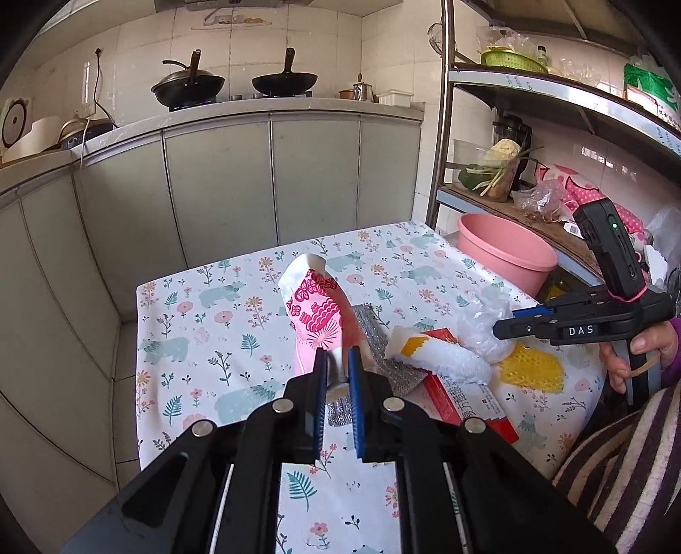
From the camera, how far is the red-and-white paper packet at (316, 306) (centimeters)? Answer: 13
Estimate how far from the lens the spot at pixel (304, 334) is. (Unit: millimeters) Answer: 135
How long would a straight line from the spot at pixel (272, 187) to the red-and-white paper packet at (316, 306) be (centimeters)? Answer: 94
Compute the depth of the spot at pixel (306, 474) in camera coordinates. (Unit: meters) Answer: 0.15
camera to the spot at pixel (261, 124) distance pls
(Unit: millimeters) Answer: 787
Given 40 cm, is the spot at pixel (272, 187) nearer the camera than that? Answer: No
